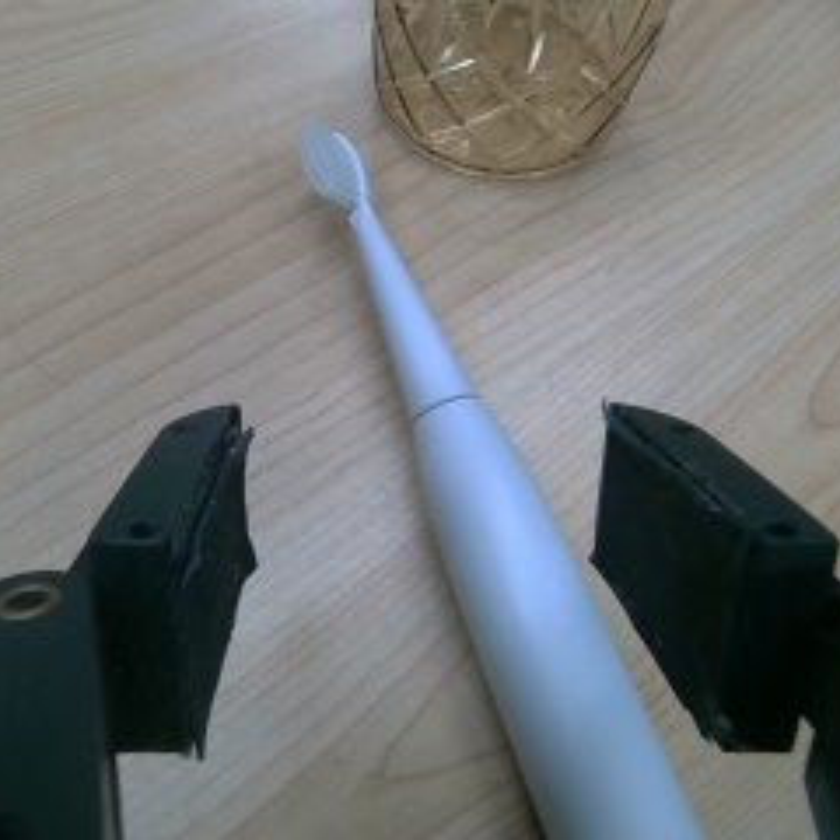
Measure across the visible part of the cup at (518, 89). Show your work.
Physical size: about 6.3 cm
Edges: (379, 89), (631, 89)
Size in pixels = 631 - 379 = 252 px
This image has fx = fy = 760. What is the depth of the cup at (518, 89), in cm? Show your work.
Distance = focal length * physical size / size in pixels = 760 * 6.3 / 252 = 19.0 cm
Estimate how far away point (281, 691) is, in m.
0.153
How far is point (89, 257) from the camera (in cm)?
19.3
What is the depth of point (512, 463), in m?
0.153
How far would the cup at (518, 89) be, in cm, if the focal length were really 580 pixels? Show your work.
Distance = focal length * physical size / size in pixels = 580 * 6.3 / 252 = 14.5 cm
